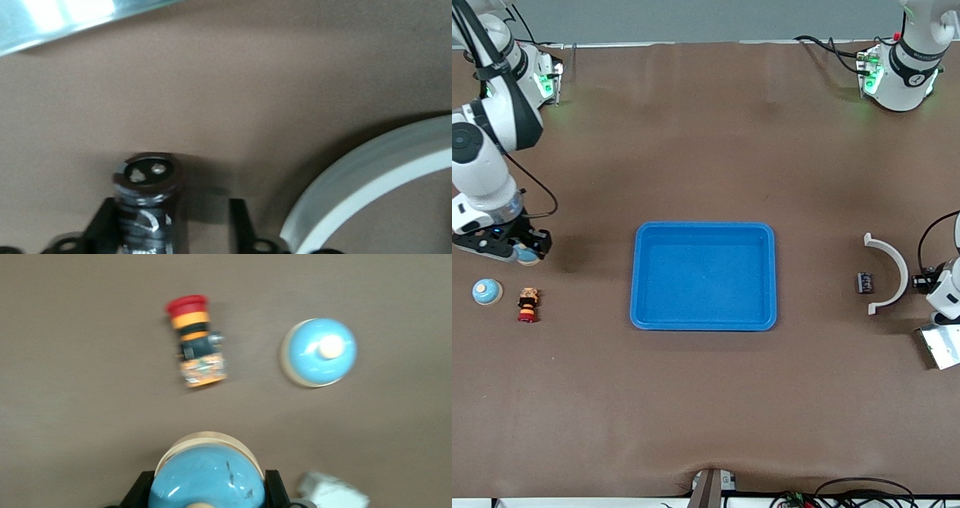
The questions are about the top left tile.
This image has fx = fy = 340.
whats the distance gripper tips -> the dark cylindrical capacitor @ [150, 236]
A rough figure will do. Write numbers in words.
thirty-two millimetres

